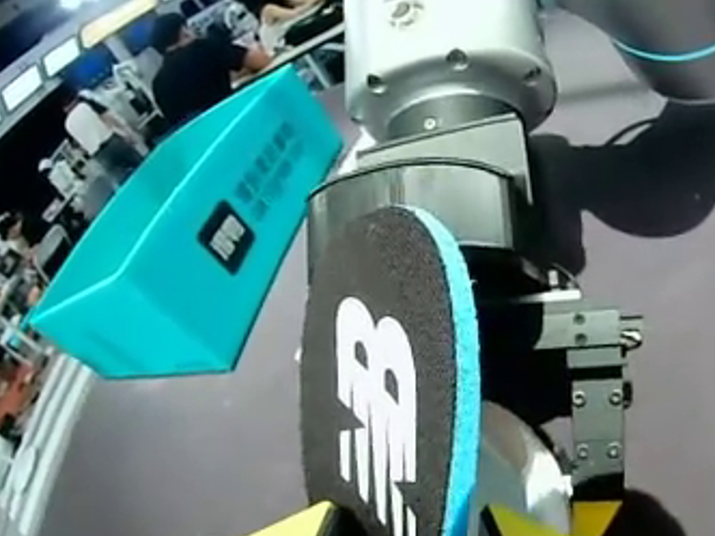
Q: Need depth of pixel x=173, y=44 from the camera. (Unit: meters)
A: 1.735 meters or so.
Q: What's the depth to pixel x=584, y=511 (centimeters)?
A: Close to 13.2 centimeters.
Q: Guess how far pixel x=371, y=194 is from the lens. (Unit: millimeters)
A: I'd estimate 138 millimeters.
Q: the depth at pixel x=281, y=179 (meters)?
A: I'd estimate 0.501 meters.
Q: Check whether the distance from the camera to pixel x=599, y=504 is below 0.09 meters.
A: No.
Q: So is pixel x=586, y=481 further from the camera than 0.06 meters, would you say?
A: Yes.
